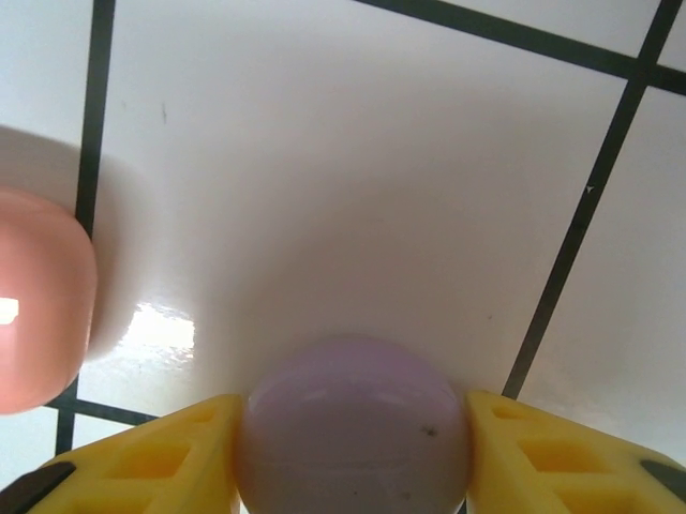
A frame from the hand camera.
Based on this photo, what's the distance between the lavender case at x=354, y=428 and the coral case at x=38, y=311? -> About 6.1 cm.
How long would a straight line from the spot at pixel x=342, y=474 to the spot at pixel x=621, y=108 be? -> About 8.8 cm.
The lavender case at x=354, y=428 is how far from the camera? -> About 7.9 cm.
